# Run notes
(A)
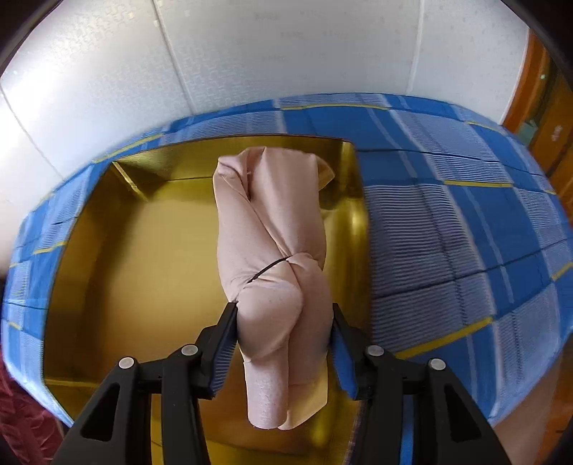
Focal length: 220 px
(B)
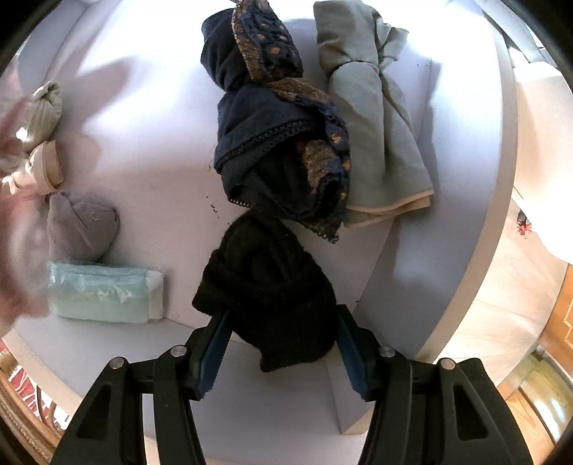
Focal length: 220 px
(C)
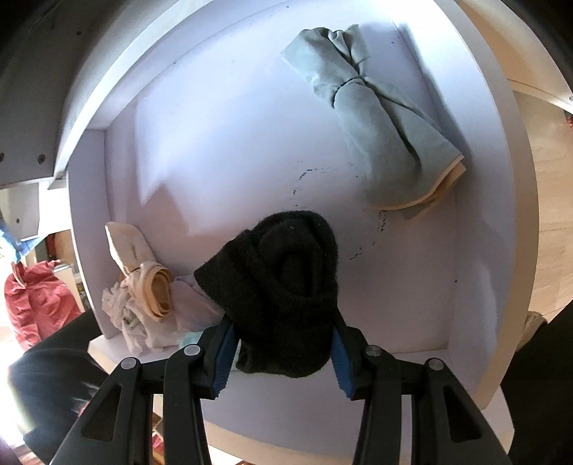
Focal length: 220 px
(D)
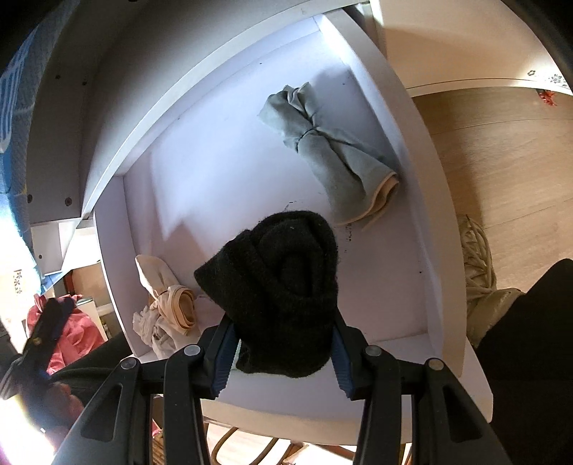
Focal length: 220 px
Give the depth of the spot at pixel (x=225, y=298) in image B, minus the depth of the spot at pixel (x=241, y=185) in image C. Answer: -74 millimetres
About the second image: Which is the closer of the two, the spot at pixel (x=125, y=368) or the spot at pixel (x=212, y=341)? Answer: The spot at pixel (x=125, y=368)
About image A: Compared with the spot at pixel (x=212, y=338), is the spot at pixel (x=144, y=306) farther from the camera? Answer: Yes
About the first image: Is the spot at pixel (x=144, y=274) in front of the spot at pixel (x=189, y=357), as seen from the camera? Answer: No
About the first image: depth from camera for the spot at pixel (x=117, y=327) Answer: 162 millimetres
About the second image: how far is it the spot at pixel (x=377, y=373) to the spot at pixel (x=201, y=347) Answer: 67 millimetres
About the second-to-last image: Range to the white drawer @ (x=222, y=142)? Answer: 175 millimetres
